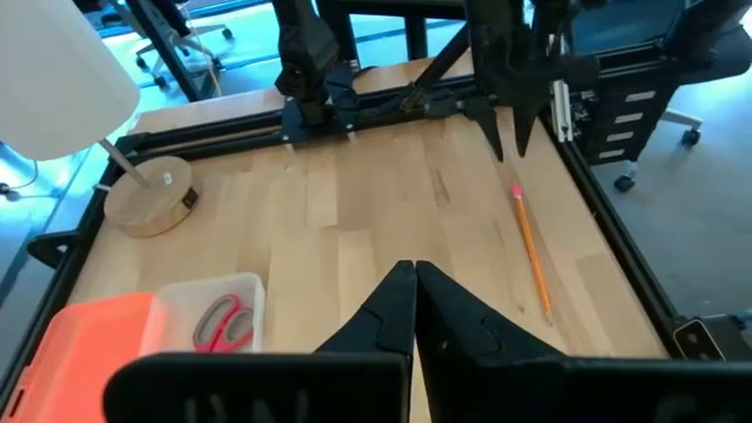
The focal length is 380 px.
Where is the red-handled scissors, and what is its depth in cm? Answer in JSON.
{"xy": [223, 334], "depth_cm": 44.4}
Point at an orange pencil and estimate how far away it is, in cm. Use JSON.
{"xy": [515, 186], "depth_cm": 52.5}
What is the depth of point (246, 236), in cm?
54.4
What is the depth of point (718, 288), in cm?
116.8
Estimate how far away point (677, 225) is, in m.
1.321
